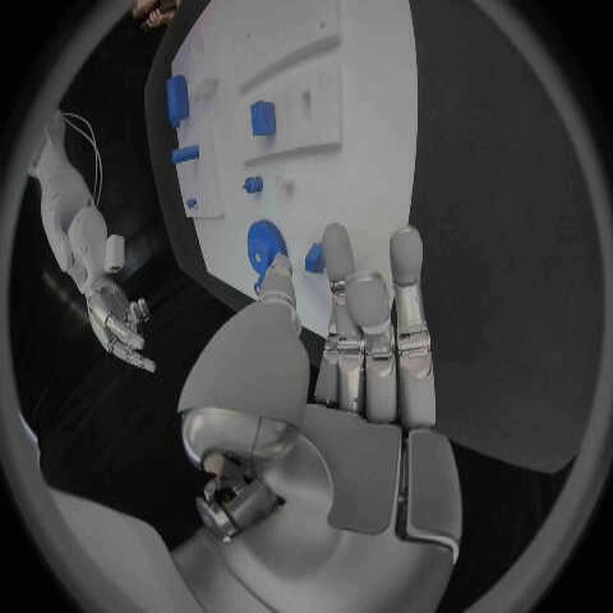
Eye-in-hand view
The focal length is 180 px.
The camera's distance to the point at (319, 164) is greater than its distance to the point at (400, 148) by 1.4 inches.
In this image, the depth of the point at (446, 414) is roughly 6.0 inches.
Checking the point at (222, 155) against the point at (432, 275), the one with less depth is the point at (432, 275).
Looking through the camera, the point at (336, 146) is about 4.2 inches away.
